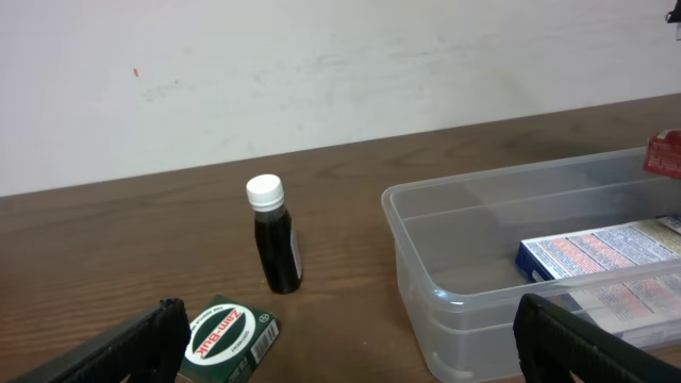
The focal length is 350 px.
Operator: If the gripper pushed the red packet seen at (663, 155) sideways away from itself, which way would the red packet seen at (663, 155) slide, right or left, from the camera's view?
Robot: right
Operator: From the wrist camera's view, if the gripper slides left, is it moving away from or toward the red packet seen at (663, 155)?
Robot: away from
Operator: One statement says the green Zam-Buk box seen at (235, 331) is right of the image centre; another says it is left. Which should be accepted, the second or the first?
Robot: the second
